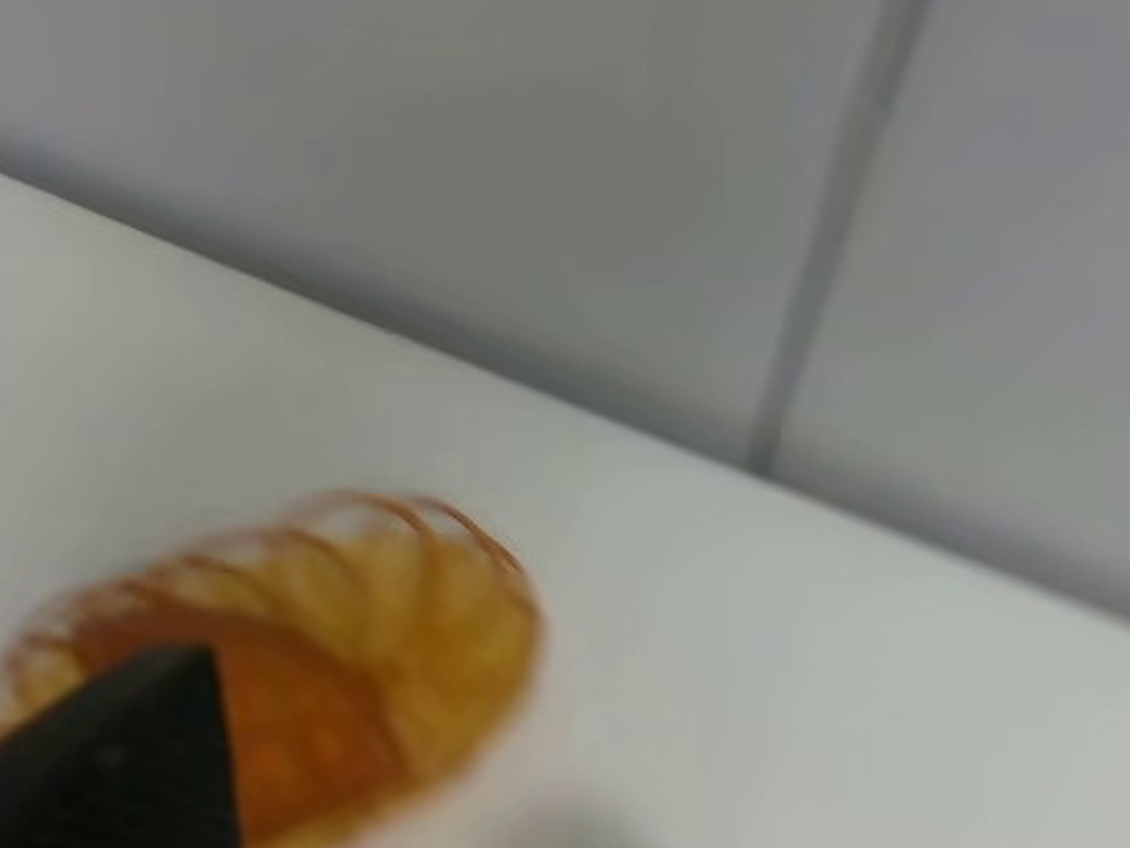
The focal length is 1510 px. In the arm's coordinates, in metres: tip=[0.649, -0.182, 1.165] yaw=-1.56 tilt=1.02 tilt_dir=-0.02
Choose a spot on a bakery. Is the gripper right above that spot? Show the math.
Bakery: at (281, 742)
Going straight down, the gripper lands: below the picture
Gap right in the picture ~ -0.128 m
Gap up in the picture ~ 0.147 m
Picture right, in the arm's axes = (cos(yaw), sin(yaw)) = (cos(-1.56), sin(-1.56)) = (0.011, -1.000)
Picture up, in the arm's axes = (-sin(yaw), cos(yaw)) = (1.000, 0.011)
Move = gap right * picture right + gap up * picture up = -0.128 * (0.011, -1.000) + 0.147 * (1.000, 0.011) = (0.146, 0.130) m
Target = tip + move = (0.649, -0.182) + (0.146, 0.130) = (0.795, -0.052) m
Length of the move = sqrt(0.146**2 + 0.130**2) = 0.195 m
Lined up (within 0.02 m)? 0.195 >= 0.02, so no
